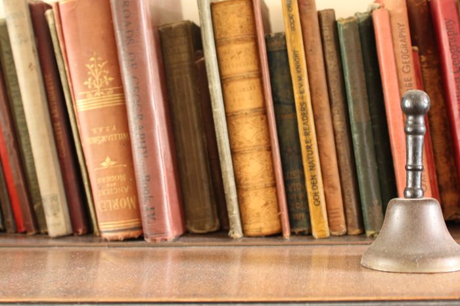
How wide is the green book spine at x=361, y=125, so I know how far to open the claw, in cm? About 1.3 cm.
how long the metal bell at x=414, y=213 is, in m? About 0.111 m.
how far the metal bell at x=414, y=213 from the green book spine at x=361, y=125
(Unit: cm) About 14.4 cm.
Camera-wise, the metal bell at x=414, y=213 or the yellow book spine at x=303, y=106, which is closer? The metal bell.
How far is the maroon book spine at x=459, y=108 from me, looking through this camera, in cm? About 74.4 cm.
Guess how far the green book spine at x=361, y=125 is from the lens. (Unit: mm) About 749 mm.
